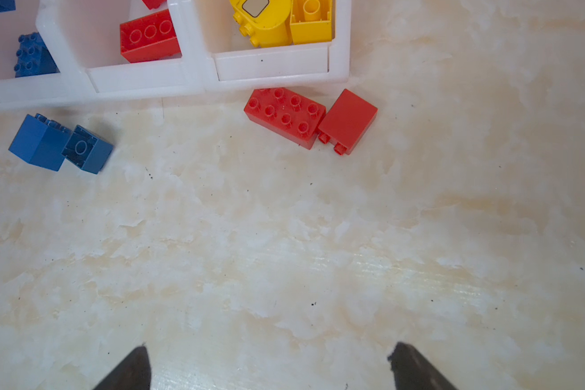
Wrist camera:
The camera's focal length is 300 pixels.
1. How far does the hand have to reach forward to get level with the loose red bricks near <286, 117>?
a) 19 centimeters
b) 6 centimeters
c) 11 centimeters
a) 19 centimeters
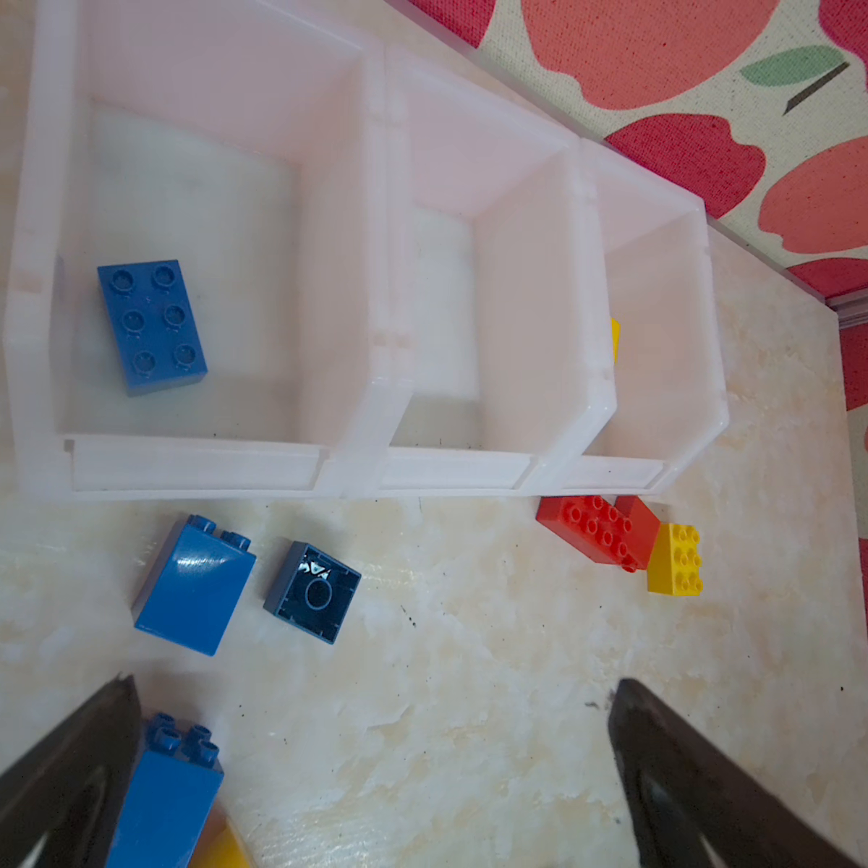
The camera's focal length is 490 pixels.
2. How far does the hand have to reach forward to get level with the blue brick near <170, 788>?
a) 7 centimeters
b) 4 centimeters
b) 4 centimeters
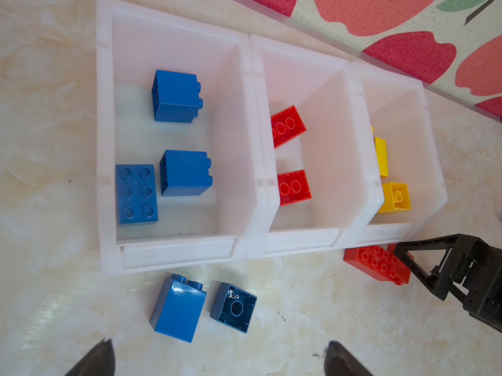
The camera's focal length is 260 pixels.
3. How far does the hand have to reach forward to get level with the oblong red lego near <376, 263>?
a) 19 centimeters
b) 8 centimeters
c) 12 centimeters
a) 19 centimeters
